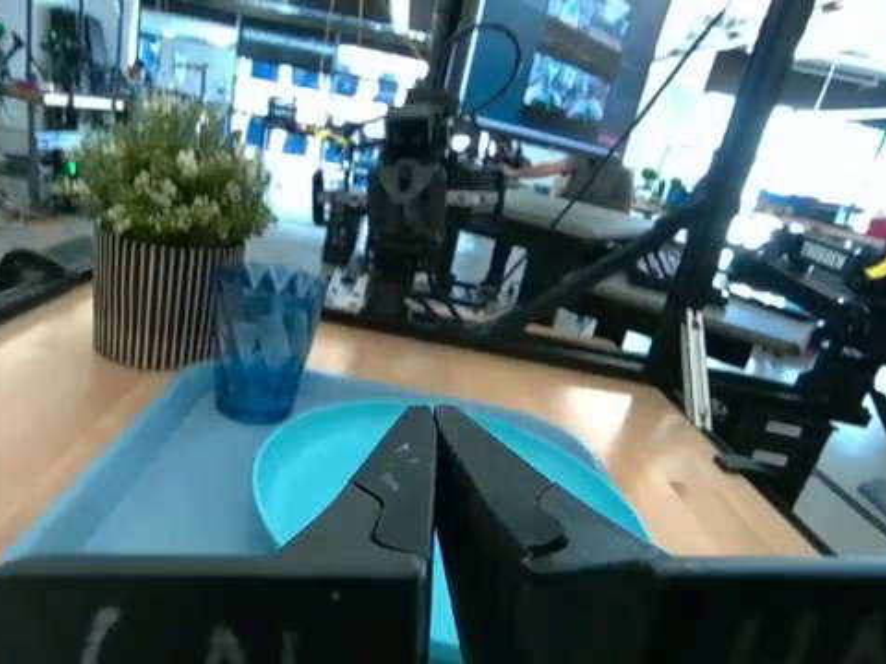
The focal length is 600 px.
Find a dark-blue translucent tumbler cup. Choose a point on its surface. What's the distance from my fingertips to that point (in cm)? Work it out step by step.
Where the fingertips would meet: pixel (431, 442), depth ~ 11.0 cm
Dark-blue translucent tumbler cup: pixel (270, 296), depth ~ 44.4 cm
Ahead = object depth - fingertip depth = 44.4 - 11.0 = 33.4 cm
Right of the fingertips ~ -8.8 cm
Down from the fingertips ~ -5.0 cm
Total distance = sqrt(ahead**2 + right**2 + down**2) = sqrt(33.4**2 + (-8.8)**2 + (-5.0)**2) = 34.9 cm
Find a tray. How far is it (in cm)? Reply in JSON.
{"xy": [159, 498], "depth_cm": 37.8}
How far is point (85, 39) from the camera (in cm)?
441.3
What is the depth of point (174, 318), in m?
0.532
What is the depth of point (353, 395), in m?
0.549
